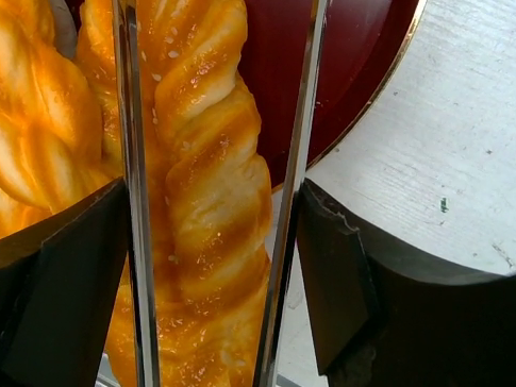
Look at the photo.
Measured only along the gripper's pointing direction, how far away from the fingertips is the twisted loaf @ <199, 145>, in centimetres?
3.1
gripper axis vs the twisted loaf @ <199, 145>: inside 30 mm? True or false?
true
